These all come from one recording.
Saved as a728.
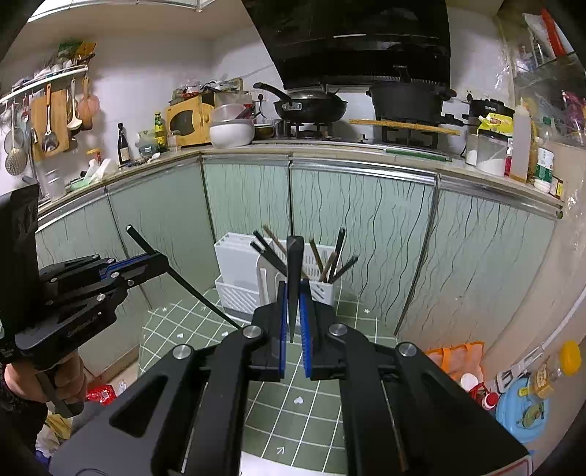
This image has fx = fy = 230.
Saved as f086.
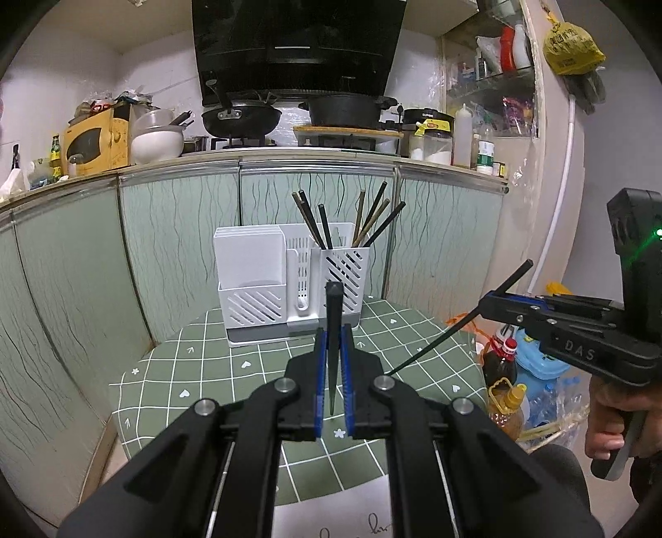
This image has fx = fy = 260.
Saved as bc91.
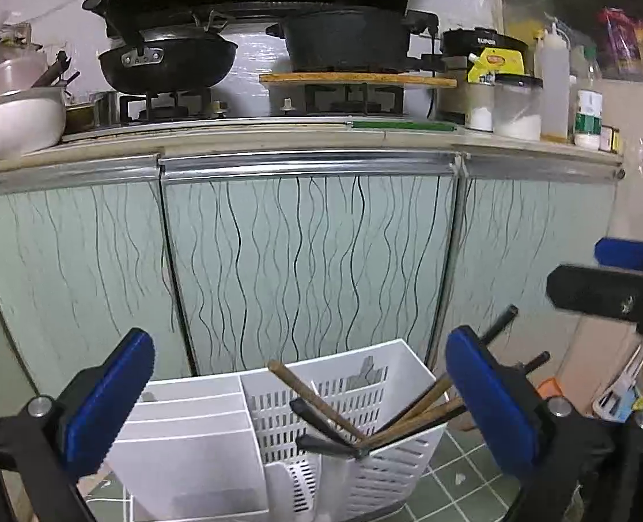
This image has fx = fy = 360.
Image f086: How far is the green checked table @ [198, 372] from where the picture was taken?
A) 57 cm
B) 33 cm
B
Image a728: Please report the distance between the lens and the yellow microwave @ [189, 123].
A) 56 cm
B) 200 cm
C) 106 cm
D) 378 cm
C
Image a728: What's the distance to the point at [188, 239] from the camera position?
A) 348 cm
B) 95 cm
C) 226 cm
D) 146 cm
B
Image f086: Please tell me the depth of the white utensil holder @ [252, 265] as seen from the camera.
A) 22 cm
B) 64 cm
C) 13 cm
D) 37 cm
D
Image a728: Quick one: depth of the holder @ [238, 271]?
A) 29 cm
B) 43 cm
B
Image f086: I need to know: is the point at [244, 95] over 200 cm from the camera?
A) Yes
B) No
B
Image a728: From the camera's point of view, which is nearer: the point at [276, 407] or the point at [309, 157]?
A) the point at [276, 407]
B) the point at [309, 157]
A
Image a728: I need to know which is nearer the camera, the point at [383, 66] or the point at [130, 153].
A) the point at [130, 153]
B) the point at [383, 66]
B
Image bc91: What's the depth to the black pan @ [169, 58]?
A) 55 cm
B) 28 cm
A
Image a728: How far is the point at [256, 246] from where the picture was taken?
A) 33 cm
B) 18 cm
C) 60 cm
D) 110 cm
A
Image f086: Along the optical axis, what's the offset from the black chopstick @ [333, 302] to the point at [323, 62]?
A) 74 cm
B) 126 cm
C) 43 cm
A
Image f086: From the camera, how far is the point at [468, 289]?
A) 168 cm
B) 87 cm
B
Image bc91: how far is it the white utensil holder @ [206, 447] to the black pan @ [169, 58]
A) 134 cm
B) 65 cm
B
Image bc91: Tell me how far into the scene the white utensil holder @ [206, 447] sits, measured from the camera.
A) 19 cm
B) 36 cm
A
